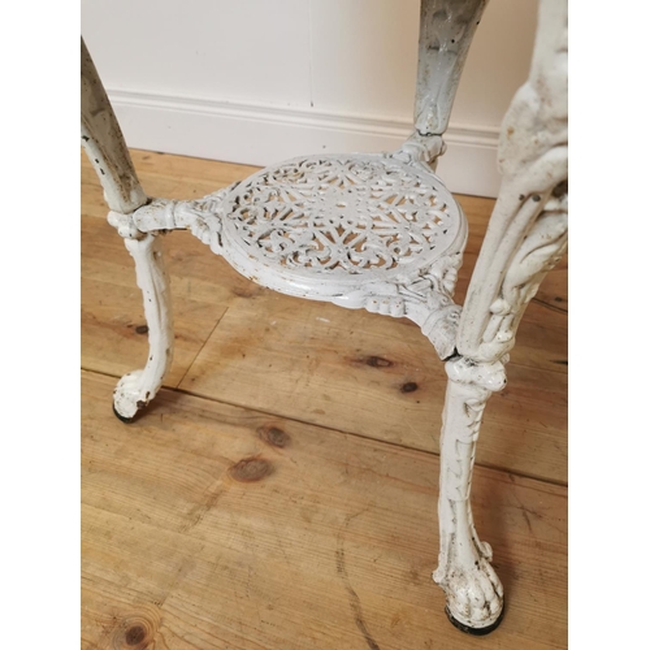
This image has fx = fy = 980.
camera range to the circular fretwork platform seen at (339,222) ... 0.95 meters
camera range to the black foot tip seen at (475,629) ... 0.93 meters
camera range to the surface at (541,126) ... 0.63 meters
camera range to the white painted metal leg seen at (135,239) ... 1.01 meters
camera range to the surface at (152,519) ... 1.04 meters
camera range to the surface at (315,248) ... 0.92 meters
